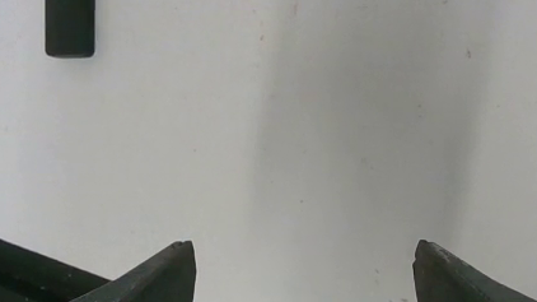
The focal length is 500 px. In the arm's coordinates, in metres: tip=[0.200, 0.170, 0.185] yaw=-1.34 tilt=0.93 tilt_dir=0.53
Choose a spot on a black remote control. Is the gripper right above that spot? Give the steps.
Black remote control: pixel (70, 5)
Spot straight below the gripper: (409, 219)
Error right in the image ≈ -0.252 m
Error up in the image ≈ 0.160 m
Image right, in the arm's axes = (cos(yaw), sin(yaw)) = (cos(-1.34), sin(-1.34)) = (0.229, -0.973)
Image up, in the arm's axes = (-sin(yaw), cos(yaw)) = (0.973, 0.229)
Move = error right × image right + error up × image up = -0.252 × (0.229, -0.973) + 0.160 × (0.973, 0.229) = (0.098, 0.282) m
Goal = tip + move = (0.200, 0.170) + (0.098, 0.282) = (0.298, 0.452) m
Distance to move = √(0.098² + 0.282²) = 0.299 m
Lined up (within 0.02 m)? 0.299 ≥ 0.02, so no
